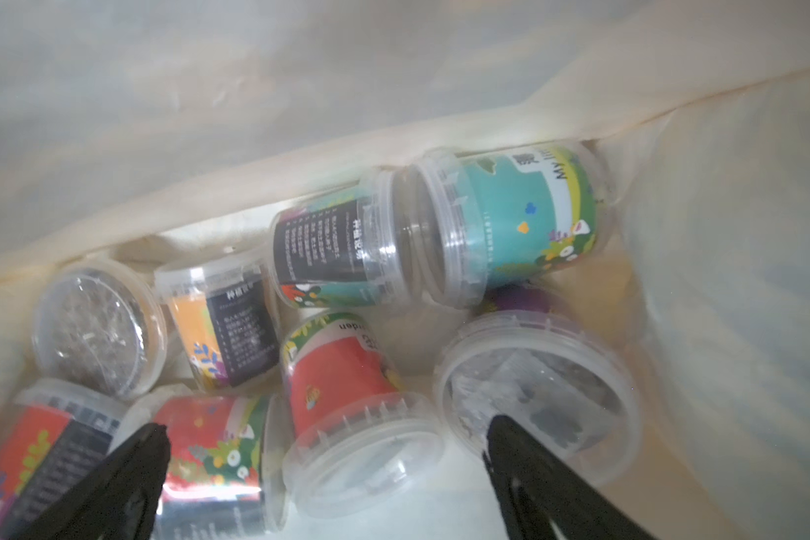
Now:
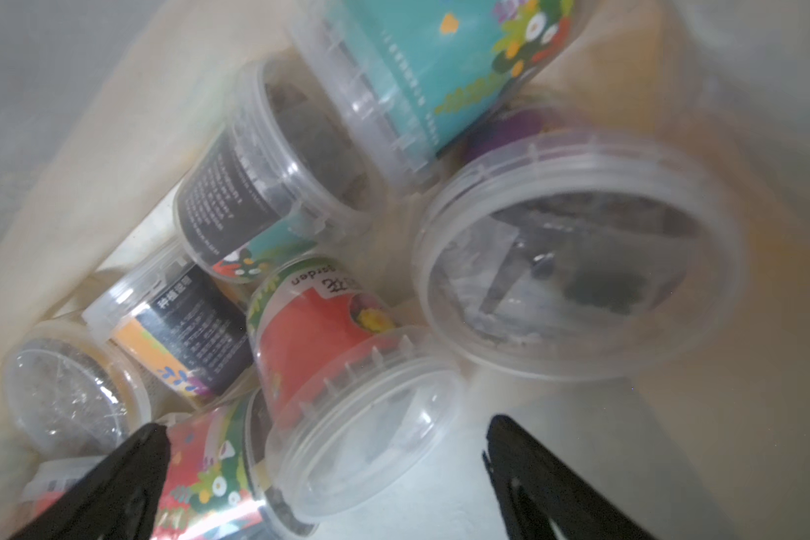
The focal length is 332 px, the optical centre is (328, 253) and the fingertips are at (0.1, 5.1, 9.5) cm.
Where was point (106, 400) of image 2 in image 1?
[135, 349]
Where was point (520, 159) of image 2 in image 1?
[539, 324]
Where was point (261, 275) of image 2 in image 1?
[311, 308]
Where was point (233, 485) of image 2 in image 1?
[246, 461]
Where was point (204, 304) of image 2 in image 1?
[254, 309]
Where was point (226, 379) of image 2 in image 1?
[243, 375]
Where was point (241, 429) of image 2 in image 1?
[262, 420]
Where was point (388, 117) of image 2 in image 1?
[468, 260]
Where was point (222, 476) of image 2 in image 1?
[238, 451]
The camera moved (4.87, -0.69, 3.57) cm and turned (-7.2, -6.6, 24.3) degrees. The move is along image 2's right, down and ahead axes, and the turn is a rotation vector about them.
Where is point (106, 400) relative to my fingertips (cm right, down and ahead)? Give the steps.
Match in image 1: (135, 349)
Lens distortion: small
Without the rotation = (135, 349) rotated by (7.2, 6.6, -24.3) degrees = (231, 359)
Shift in x = 231 - 106 = 125 px
Pixels from centre = 231 - 328 = -97 px
Depth = (focal length × move right - pixels from centre × move ahead) / shift = (332 × 4.87 - (-97) × 3.57) / 125 = (1616.84 - (-346.29)) / 125 = 1963.13 / 125 = 15.7 cm
Right of the camera ≈ -10.5 cm
Down from the camera ≈ 6.6 cm
Offset = (right, down, depth) - fingertips = (-10.5, 6.6, 15.7) - (0.1, 5.1, 9.5) = (-10.6, 1.5, 6.2) cm
Would closing now pinch that exact spot? no
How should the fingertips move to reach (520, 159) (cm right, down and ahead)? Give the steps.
Match in image 1: (539, 324)
Lens distortion: small
Without the rotation = (539, 324) rotated by (7.2, 6.6, -24.3) degrees = (599, 178)
Shift in x = 599 - 520 = 79 px
Pixels from centre = 599 - 328 = 271 px
Depth = (focal length × move right - pixels from centre × move ahead) / shift = (332 × 4.87 - 271 × 3.57) / 79 = (1616.84 - 967.47) / 79 = 649.37 / 79 = 8.2 cm
Right of the camera = (x - centre x) × depth / focal length = (520 - 328) × 8.2 / 332 = 4.7 cm
Down from the camera = (y - centre y) × depth / focal length = (159 - 253) × 8.2 / 332 = -2.3 cm
Offset = (right, down, depth) - fingertips = (4.7, -2.3, 8.2) - (0.1, 5.1, 9.5) = (4.6, -7.4, -1.3) cm
Would closing now pinch that exact spot? no
